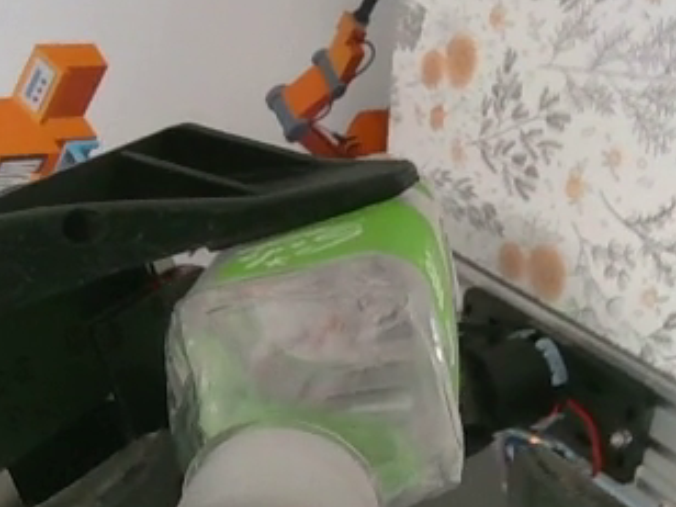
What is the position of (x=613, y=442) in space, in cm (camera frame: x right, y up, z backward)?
(17.6, -12.1, -53.9)

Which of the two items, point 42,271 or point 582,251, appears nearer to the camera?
point 42,271

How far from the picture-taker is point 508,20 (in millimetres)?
620

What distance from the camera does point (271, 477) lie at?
0.121 metres

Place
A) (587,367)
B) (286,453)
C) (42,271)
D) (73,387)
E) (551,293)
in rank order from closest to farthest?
(286,453) → (42,271) → (73,387) → (587,367) → (551,293)

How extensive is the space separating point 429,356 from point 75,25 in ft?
2.049

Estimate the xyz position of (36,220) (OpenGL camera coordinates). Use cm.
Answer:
(-6.6, 0.7, -19.3)

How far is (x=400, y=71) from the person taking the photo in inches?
29.84

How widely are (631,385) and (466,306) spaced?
0.175 meters

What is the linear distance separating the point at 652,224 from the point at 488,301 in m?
0.175

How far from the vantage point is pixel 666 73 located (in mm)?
495

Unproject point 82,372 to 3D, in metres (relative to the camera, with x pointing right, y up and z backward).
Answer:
(-0.067, -0.031, -0.227)

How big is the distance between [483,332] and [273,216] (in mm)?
427

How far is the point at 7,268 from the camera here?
190mm

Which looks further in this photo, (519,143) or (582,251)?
(519,143)

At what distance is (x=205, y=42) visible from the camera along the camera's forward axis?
2.486 feet

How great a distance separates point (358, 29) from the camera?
82.1cm

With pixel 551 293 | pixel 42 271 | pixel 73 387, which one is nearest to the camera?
pixel 42 271

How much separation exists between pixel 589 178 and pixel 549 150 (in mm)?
42

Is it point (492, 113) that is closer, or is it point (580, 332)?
point (580, 332)

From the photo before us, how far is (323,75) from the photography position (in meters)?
0.817

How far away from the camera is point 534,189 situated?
2.008 ft

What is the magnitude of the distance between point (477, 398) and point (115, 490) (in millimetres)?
477
